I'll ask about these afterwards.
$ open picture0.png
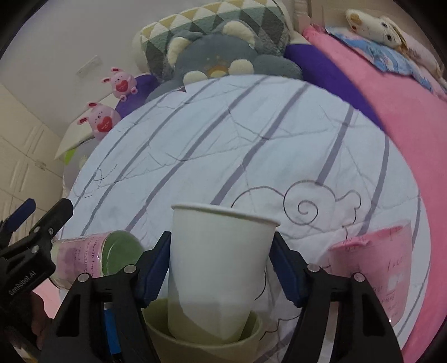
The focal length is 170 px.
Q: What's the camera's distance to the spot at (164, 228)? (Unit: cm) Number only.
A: 15.3
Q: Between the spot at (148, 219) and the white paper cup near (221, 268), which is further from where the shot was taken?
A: spot at (148, 219)
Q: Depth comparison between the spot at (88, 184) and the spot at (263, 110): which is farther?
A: spot at (88, 184)
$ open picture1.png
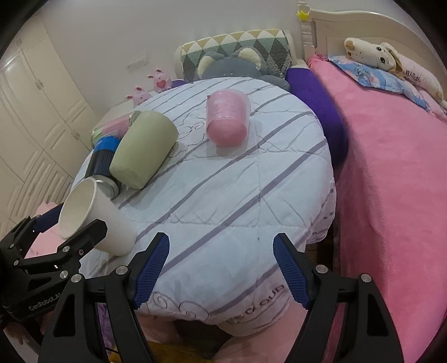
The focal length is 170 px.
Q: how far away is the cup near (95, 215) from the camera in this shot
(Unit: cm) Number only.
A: 12.6
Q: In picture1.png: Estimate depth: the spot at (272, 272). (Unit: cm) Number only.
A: 14.3
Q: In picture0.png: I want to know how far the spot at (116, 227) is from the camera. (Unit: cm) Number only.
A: 16.7
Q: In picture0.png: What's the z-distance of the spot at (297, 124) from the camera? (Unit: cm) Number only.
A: 15.6
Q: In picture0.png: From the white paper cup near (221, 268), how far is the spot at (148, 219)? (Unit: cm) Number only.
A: 11.2
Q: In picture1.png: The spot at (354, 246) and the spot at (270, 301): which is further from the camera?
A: spot at (354, 246)
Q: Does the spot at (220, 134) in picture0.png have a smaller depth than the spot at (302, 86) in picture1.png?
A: Yes.
